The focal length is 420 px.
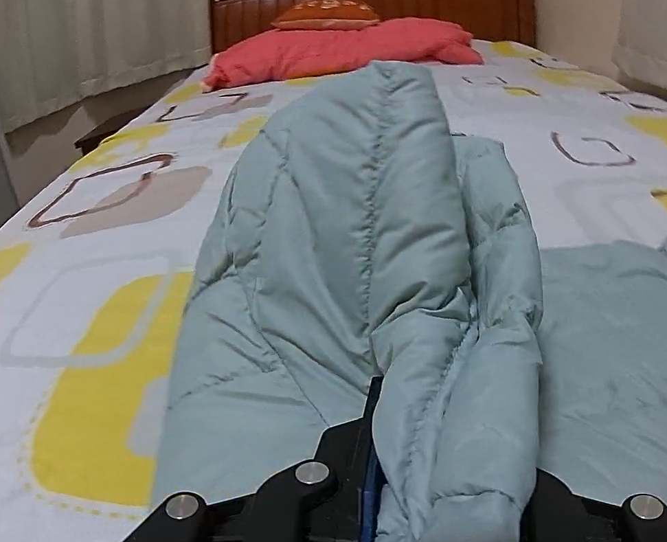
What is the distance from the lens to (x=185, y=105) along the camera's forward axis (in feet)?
3.592

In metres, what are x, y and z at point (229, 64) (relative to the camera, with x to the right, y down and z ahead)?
(-0.364, -0.662, 1.247)

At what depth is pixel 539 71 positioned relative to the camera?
1.062 m

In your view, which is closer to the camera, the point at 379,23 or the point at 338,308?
the point at 338,308

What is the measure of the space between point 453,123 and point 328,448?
0.612 m

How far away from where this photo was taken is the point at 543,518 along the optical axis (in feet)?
0.191

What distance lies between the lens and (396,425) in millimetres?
87

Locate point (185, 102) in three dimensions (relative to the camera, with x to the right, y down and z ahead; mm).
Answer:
(-453, -487, 1134)

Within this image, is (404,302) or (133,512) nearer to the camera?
(404,302)

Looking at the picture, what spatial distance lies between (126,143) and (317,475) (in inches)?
36.48

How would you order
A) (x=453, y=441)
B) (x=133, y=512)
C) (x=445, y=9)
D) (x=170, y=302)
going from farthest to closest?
(x=445, y=9), (x=170, y=302), (x=133, y=512), (x=453, y=441)

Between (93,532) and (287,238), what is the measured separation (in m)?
0.186

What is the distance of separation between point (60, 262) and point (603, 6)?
4.847 ft

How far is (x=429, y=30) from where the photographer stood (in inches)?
45.68

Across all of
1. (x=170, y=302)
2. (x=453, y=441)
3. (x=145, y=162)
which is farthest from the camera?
(x=145, y=162)

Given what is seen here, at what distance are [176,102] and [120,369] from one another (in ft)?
3.718

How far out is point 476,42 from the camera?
1467 mm

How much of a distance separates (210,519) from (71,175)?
34.24 inches

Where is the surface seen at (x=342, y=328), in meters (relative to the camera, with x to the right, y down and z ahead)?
(0.003, 0.017, 0.129)

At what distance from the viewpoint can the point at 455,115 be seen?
0.645 m

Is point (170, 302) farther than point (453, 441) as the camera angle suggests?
Yes

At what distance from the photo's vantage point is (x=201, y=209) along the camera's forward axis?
1.491 feet

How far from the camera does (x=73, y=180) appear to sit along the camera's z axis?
0.696 meters
